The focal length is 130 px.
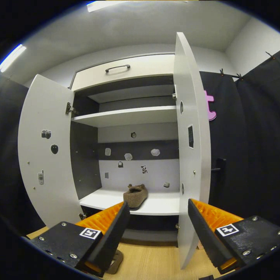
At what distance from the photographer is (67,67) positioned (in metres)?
1.064

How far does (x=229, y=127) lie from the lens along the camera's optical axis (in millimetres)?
780

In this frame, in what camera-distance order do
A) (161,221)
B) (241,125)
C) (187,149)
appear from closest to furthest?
(187,149) < (161,221) < (241,125)

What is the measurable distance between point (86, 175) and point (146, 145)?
39.7cm

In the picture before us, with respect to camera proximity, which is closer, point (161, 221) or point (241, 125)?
point (161, 221)

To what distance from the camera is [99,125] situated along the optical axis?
2.365 ft

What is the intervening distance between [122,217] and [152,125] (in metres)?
0.657

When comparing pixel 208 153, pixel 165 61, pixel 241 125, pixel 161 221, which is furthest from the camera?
pixel 241 125

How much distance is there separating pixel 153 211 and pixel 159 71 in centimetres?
66.5

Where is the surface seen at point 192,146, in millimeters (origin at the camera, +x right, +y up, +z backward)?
(87, -13, -193)

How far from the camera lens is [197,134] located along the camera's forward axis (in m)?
0.155

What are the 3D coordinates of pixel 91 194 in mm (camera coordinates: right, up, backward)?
(-283, -344, -603)

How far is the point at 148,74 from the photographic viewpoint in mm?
458

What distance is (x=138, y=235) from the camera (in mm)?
439

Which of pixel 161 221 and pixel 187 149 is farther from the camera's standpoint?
pixel 161 221

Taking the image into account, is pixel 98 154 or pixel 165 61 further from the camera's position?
pixel 98 154

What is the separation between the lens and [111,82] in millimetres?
498

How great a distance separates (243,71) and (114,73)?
1.372m

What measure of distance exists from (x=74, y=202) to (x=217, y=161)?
3.095 feet

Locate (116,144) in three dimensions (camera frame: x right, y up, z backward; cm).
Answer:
(-14.9, -3.4, -75.9)

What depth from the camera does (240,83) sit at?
32.01 inches

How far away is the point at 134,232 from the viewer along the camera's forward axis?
46.0 centimetres

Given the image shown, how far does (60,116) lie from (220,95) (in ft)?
3.720
